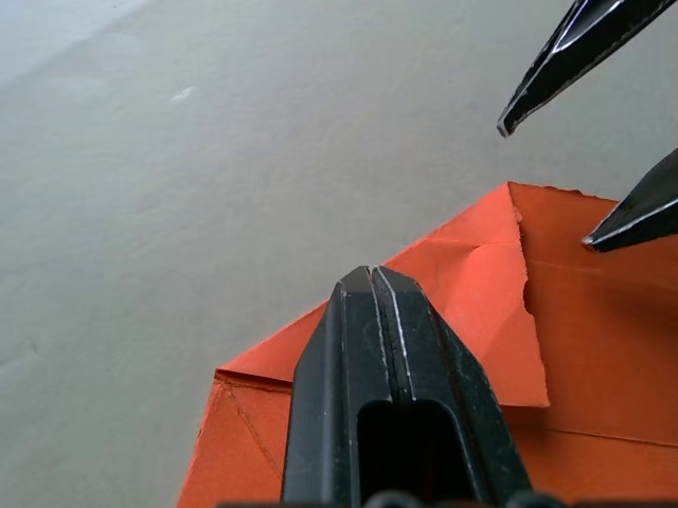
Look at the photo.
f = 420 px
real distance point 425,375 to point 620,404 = 6.0 cm
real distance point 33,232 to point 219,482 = 8.0 cm
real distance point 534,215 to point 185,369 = 10.3 cm
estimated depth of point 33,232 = 10.6 cm
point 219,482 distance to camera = 7.7 cm
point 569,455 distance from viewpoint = 8.4 cm
